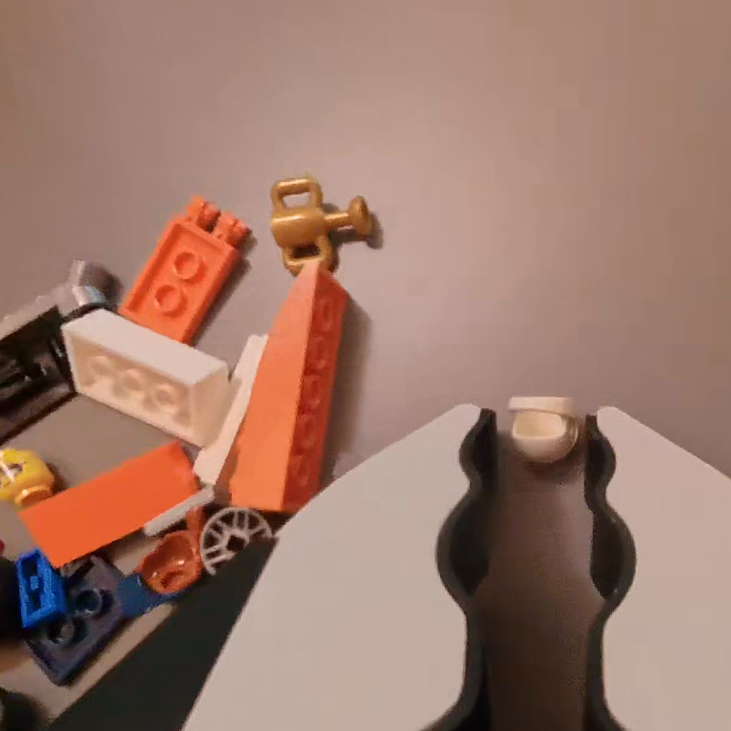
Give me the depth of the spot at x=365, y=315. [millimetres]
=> around 163 millimetres
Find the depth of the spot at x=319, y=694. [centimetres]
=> around 7.2 centimetres
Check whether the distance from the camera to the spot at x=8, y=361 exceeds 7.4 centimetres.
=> yes
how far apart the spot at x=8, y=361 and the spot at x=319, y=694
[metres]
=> around 0.131 metres
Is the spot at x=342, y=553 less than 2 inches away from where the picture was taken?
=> no
